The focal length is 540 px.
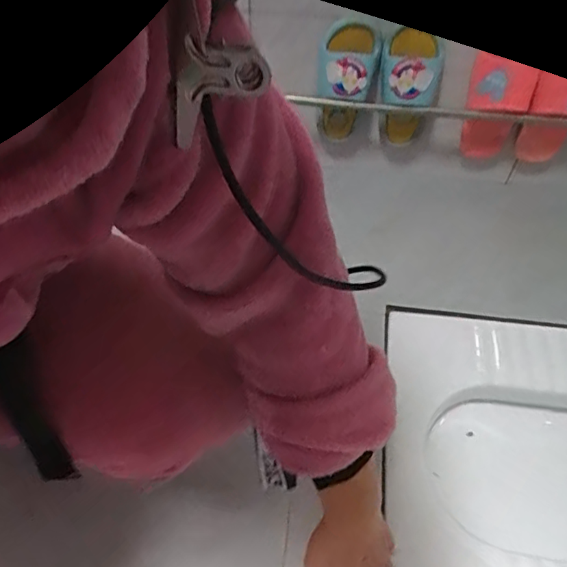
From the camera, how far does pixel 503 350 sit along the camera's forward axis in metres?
0.775

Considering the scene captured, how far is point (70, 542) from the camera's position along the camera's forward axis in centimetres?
62.7

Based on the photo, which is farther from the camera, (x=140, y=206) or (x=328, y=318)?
(x=328, y=318)

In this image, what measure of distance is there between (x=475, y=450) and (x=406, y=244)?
419mm

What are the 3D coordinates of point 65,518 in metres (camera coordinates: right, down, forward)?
(-0.261, 0.281, 0.642)

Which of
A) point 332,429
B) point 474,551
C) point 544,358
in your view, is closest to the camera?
point 332,429

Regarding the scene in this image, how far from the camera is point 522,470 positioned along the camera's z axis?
0.805m

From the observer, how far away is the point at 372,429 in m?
0.389

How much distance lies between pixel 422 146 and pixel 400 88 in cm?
16.7

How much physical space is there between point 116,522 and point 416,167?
0.746 metres

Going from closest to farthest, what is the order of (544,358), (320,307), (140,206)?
1. (140,206)
2. (320,307)
3. (544,358)

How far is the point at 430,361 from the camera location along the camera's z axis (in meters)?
0.821

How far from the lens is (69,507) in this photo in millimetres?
648

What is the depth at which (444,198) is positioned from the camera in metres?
0.971

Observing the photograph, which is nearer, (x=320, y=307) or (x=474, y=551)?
(x=320, y=307)

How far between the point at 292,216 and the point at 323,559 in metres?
0.341

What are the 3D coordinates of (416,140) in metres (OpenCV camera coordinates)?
(0.234, -0.252, 0.943)

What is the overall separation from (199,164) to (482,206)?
75.0 centimetres

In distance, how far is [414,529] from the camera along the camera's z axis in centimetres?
64.0

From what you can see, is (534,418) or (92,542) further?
(534,418)

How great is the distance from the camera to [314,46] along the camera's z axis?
0.823 m

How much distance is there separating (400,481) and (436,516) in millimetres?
56

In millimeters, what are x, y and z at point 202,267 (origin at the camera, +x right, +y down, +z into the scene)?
(-48, -10, 320)
